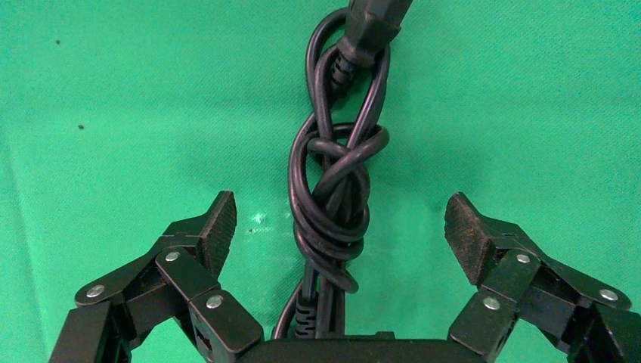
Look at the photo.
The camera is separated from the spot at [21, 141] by 0.186m.
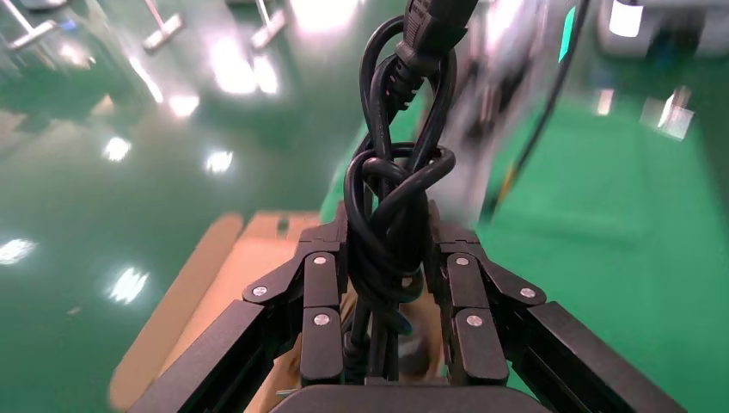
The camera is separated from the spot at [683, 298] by 0.470m.
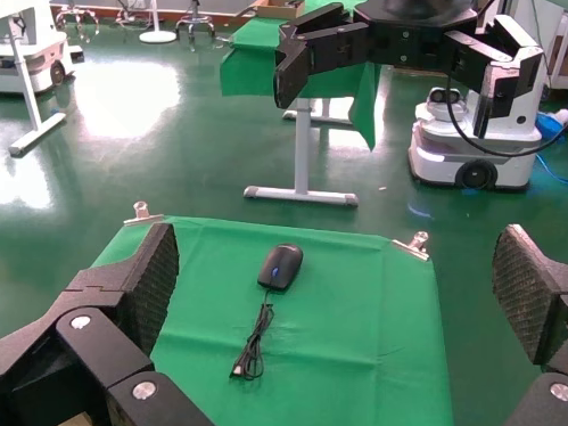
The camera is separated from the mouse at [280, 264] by 0.827m.
